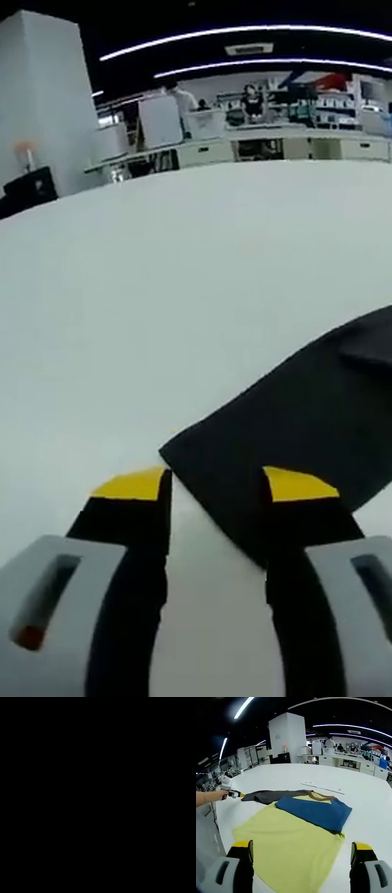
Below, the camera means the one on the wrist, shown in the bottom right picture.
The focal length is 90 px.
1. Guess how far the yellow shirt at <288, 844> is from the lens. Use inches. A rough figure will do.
9 in.
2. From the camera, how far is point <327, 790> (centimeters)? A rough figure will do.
46 cm.
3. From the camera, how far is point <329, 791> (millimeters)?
451 mm.
